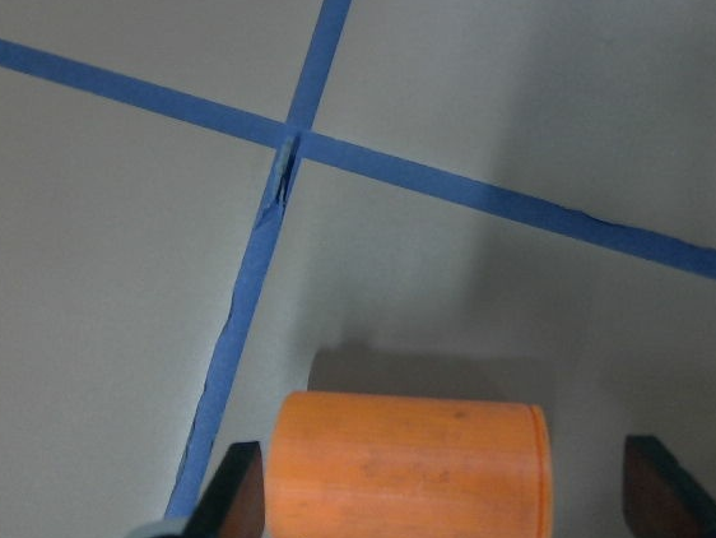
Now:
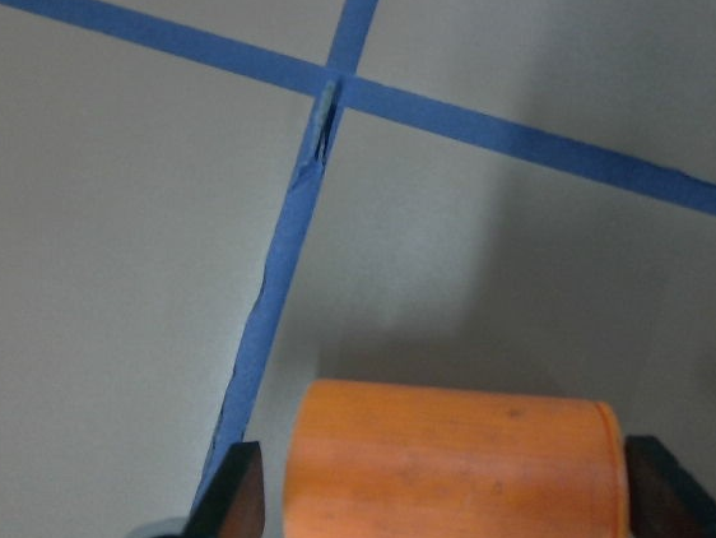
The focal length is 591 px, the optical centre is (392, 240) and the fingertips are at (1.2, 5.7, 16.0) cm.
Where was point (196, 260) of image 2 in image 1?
[172, 290]
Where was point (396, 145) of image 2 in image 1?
[347, 191]
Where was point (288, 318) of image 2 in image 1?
[252, 339]
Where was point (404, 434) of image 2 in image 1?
[367, 434]
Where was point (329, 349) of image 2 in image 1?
[289, 366]
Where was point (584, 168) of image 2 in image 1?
[502, 210]
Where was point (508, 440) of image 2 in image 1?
[454, 437]
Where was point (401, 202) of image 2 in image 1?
[352, 239]
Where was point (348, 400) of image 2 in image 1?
[320, 407]
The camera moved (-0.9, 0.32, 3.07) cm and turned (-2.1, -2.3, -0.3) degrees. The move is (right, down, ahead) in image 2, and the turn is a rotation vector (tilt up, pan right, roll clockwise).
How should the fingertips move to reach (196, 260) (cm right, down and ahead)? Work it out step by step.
In image 1: (172, 290)
Lens distortion: small
Corrected for the turn = (172, 290) rotated by (2.1, 2.3, 0.3) degrees = (199, 267)
Parallax in y = 267 − 260 = 7 px, too small to triangulate
Depth ≈ 19.0 cm
Right of the camera = (x − centre x) × depth / focal length = (196 − 392) × 19.0 / 591 = -6.3 cm
Down from the camera = (y − centre y) × depth / focal length = (260 − 240) × 19.0 / 591 = 0.6 cm
From the fingertips = (right, down, depth) − fingertips = (-6.3, 0.6, 19.0) − (1.2, 5.7, 16.0) = (-7.5, -5.1, 3.0) cm
Between the fingers? no
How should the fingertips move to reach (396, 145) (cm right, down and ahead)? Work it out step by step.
In image 1: (347, 191)
Lens distortion: small
Corrected for the turn = (347, 191) rotated by (2.1, 2.3, 0.3) degrees = (371, 169)
Parallax in x = 371 − 396 = -25 px
Pixels from centre = 371 − 392 = -21 px
Depth = (focal length × move right − pixels from centre × move ahead) / parallax = (591 × (-0.9) − (-21) × 3.07) / (-25) = (-531.9 − (-64.47)) / (-25) = -467.43 / (-25) = 18.7 cm
Right of the camera = (x − centre x) × depth / focal length = (396 − 392) × 18.7 / 591 = 0.1 cm
Down from the camera = (y − centre y) × depth / focal length = (145 − 240) × 18.7 / 591 = -3.0 cm
From the fingertips = (right, down, depth) − fingertips = (0.1, -3.0, 18.7) − (1.2, 5.7, 16.0) = (-1.1, -8.7, 2.7) cm
Between the fingers? no
